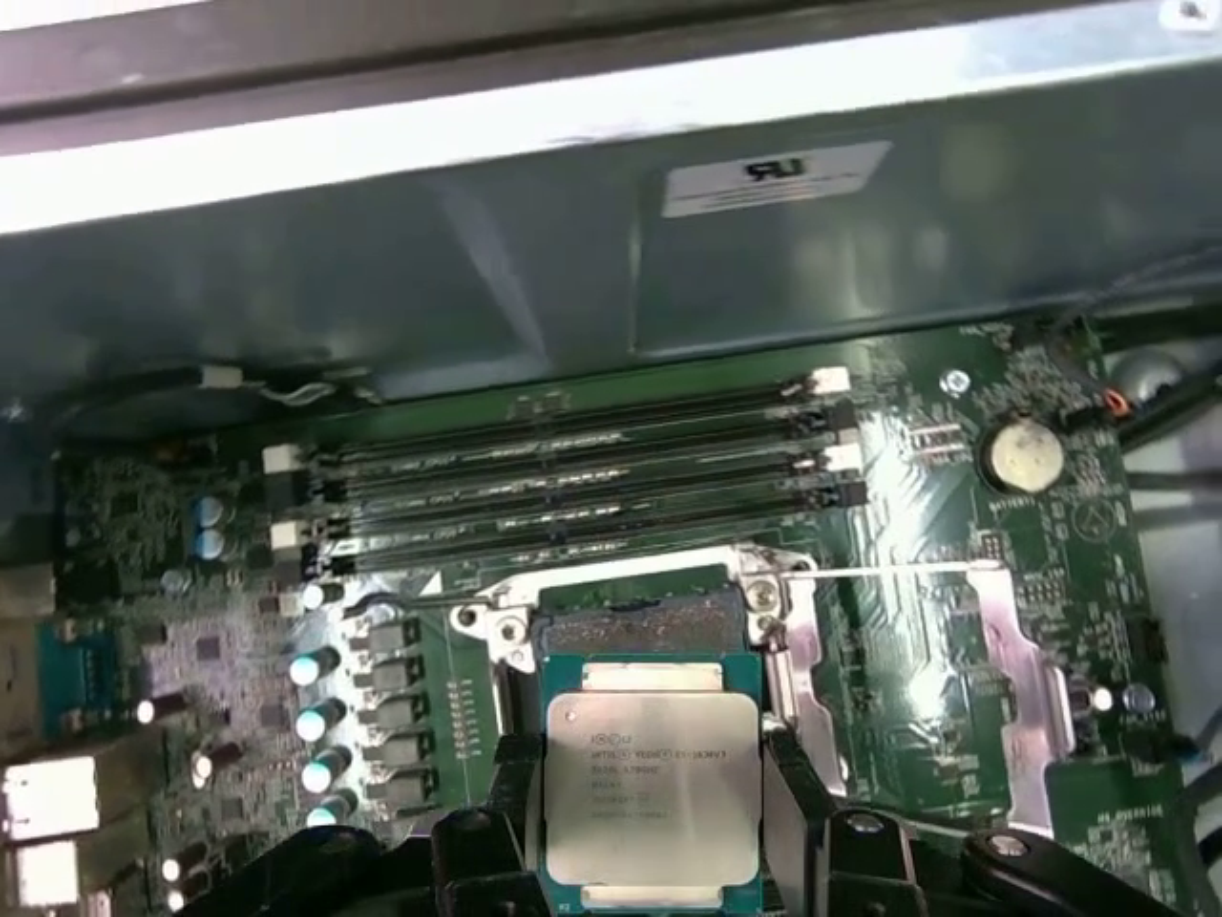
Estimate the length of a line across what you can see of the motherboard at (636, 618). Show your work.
Real size ≈ 30.8 cm
Edges: (48, 623), (1155, 615)
Apparent size = √((1155 − 48)² + (623 − 615)²) = 1107 px
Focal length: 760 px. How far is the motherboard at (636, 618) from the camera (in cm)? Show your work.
Depth = focal length × real size ÷ apparent size = 760 × 30.8 ÷ 1107 = 21.1 cm
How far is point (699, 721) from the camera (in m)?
0.151
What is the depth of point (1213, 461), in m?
0.228
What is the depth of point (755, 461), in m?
0.212
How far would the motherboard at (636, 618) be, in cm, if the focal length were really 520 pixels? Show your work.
Depth = focal length × real size ÷ apparent size = 520 × 30.8 ÷ 1107 = 14.5 cm
